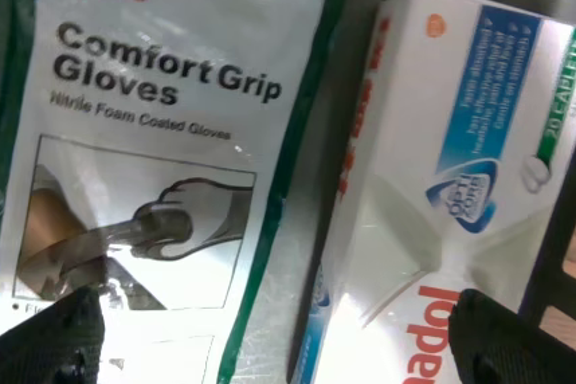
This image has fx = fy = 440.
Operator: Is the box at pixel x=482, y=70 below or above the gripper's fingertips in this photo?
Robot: The box at pixel x=482, y=70 appears above the gripper's fingertips in the photo.
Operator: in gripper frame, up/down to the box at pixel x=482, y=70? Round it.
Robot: Should be 0.05 m up.
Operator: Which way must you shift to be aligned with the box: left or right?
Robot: Right for the box.
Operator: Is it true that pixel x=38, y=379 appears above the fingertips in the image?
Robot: No.
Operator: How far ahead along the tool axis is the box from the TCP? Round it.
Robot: 0.02 m more.
